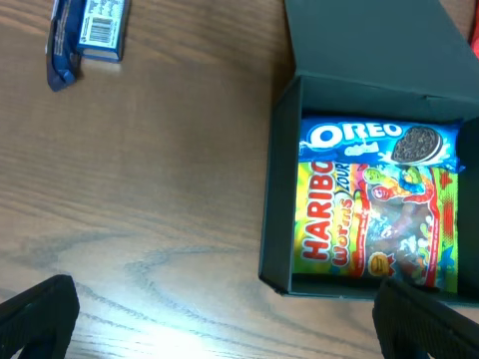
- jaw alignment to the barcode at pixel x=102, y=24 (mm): 118 left, 70 up
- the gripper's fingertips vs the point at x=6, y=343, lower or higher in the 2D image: higher
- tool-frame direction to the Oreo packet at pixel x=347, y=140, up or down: down
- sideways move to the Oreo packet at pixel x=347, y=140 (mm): 118 right
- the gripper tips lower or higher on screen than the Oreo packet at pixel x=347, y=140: lower
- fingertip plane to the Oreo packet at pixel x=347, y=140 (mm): 221
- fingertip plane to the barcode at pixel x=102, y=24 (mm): 278
